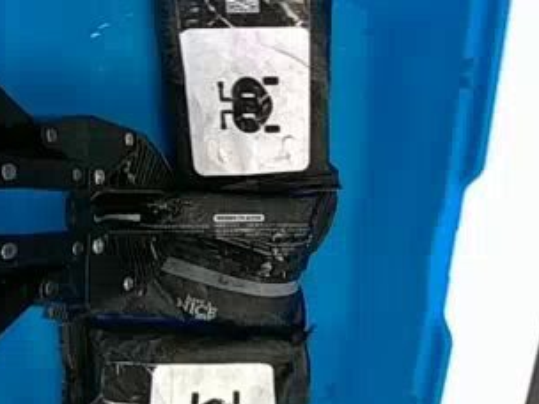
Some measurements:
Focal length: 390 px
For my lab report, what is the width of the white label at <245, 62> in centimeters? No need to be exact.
~6 centimeters
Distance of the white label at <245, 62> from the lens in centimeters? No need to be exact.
~18 centimeters
